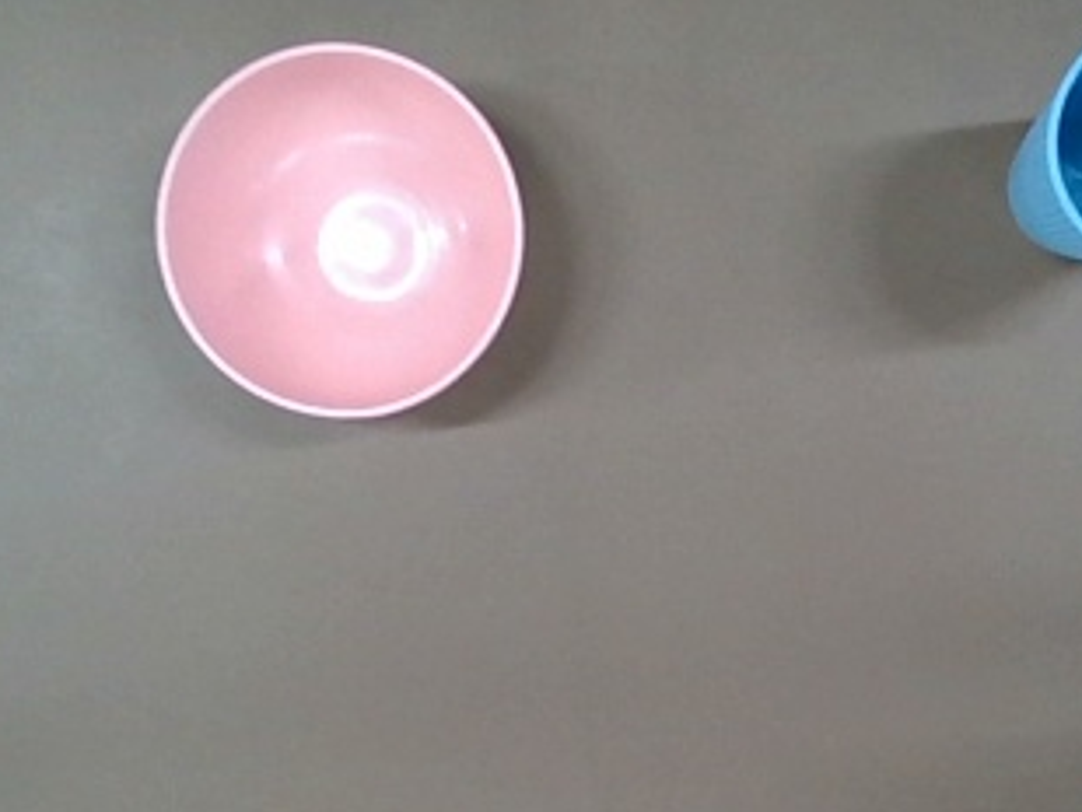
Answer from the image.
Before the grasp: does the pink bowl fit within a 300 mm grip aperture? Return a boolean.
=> True
